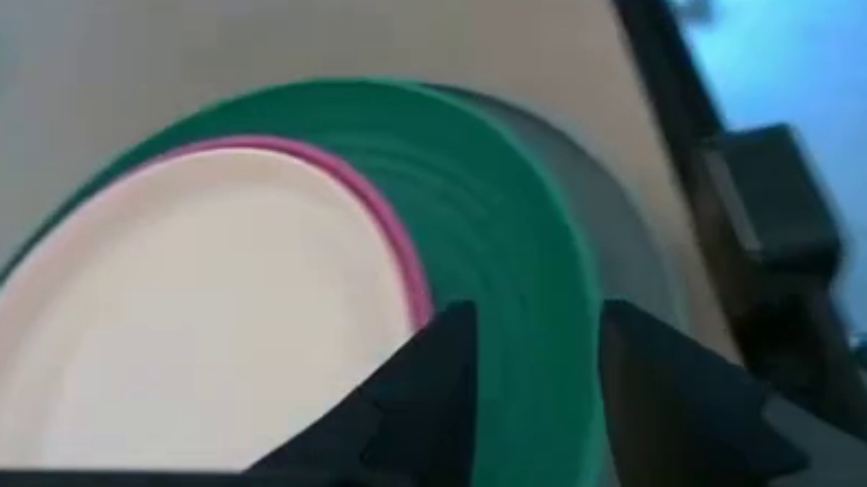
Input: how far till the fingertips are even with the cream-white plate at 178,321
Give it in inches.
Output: about 5.3 inches
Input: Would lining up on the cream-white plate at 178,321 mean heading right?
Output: nope
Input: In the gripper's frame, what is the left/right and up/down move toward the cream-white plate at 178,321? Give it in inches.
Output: left 4.6 inches / down 2.9 inches
